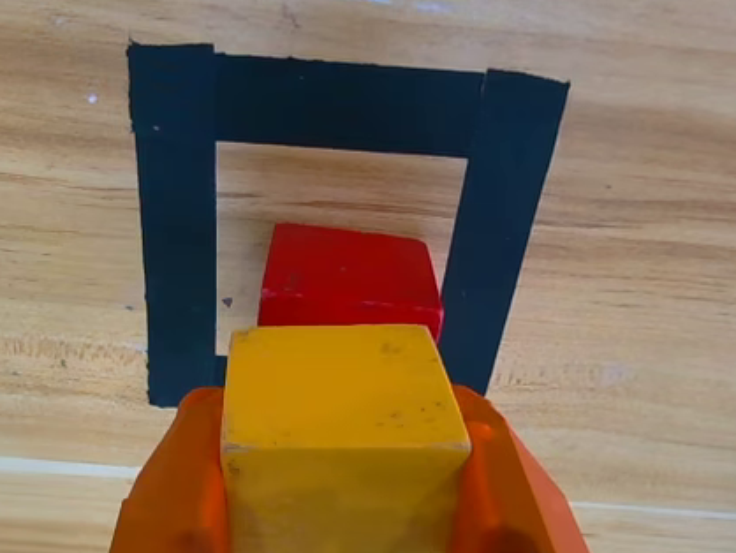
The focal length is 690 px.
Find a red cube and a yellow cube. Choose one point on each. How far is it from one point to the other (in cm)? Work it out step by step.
Red cube: at (349, 279), depth ~ 15.6 cm
Yellow cube: at (340, 437), depth ~ 11.9 cm
Gap in the image plane ~ 3.2 cm
Depth gap = 15.6 - 11.9 = 3.7 cm
Straight-line distance = sqrt(gap in the image plane**2 + depth gap**2) = sqrt(3.2**2 + 3.7**2) = 4.9 cm
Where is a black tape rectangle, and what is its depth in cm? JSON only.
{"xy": [178, 219], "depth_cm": 18.1}
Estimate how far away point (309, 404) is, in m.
0.126
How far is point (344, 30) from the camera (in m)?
0.154
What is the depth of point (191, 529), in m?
0.103
